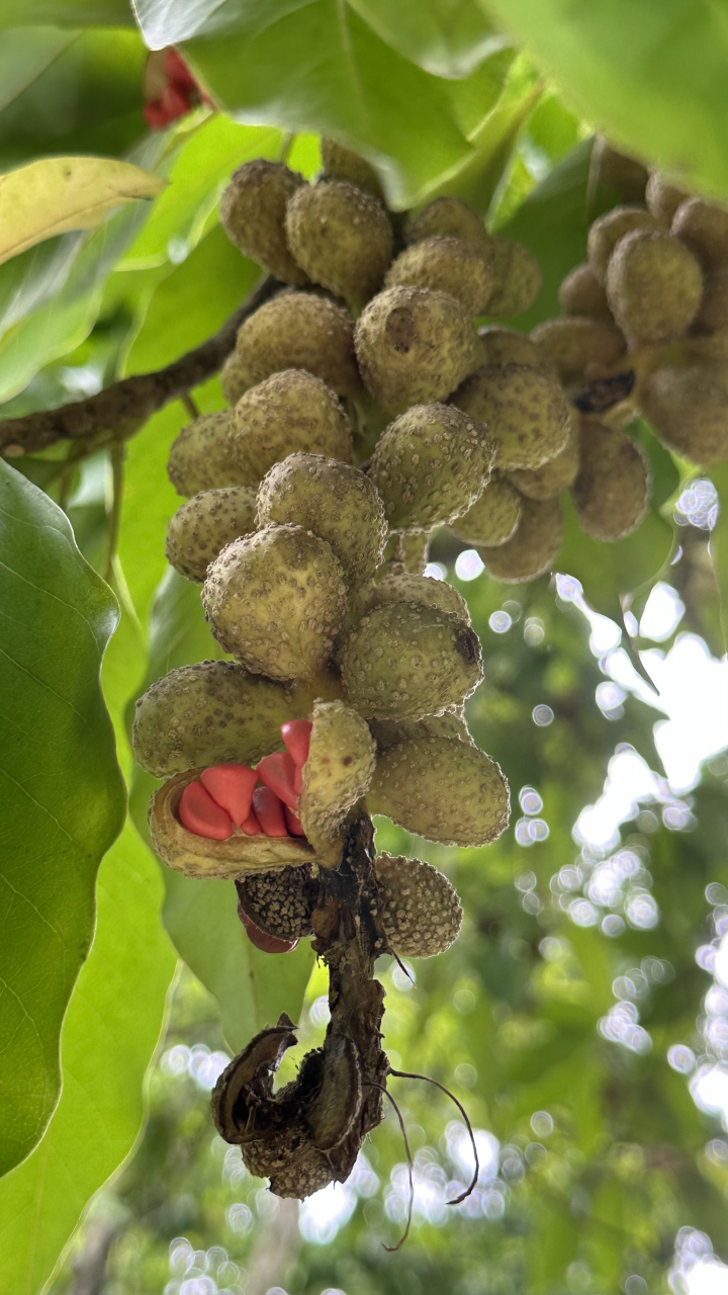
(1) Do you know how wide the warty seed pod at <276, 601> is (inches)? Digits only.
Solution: 0.8
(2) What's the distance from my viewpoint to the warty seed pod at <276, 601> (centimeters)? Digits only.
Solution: 21.8
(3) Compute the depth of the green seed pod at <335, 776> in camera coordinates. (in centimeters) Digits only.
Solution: 21.1
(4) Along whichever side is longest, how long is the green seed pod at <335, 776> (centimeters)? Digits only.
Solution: 2.2
